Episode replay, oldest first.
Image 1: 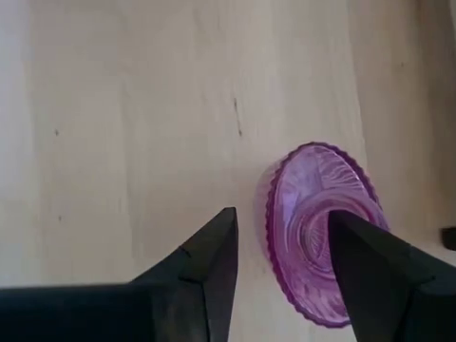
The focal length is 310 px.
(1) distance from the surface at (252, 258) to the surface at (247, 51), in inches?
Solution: 4.6 in
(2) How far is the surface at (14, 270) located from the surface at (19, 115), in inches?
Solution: 3.3 in
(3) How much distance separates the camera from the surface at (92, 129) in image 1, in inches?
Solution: 7.0 in
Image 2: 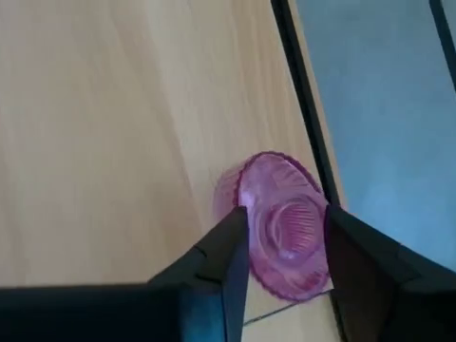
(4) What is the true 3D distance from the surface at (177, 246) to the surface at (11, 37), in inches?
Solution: 6.1 in
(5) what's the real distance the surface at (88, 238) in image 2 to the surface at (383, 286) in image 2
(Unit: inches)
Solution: 6.5 in
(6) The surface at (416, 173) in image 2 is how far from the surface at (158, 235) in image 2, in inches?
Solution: 51.1 in
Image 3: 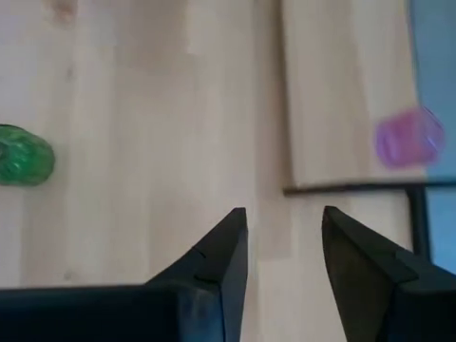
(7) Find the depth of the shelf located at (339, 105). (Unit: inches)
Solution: 16.0 in
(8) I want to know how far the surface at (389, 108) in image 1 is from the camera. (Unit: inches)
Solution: 6.9 in
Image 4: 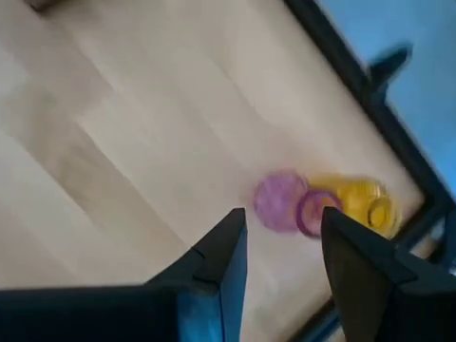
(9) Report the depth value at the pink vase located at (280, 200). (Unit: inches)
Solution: 12.5 in
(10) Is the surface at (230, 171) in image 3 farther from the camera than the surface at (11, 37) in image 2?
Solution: Yes
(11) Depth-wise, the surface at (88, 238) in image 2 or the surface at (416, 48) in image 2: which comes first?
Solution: The surface at (88, 238) in image 2
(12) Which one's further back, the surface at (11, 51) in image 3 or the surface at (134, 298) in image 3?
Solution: The surface at (11, 51) in image 3
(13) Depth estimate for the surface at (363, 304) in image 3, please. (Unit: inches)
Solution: 2.9 in
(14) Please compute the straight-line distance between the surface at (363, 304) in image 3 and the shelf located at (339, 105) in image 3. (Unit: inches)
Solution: 14.7 in
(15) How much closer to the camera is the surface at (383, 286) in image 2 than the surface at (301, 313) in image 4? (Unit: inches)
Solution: 10.5 in
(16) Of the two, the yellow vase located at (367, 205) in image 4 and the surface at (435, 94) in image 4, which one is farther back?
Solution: The surface at (435, 94) in image 4
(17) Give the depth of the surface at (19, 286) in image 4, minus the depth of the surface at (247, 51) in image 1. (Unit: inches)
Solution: 4.2 in
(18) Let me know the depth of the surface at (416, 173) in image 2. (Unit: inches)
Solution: 47.4 in
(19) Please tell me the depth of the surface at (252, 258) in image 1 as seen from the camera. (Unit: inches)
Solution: 6.7 in
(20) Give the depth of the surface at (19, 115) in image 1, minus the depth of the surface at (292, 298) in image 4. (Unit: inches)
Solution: -5.8 in
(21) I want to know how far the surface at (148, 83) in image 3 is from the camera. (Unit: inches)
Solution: 16.4 in
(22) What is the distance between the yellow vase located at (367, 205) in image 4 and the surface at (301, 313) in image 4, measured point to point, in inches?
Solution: 5.9 in
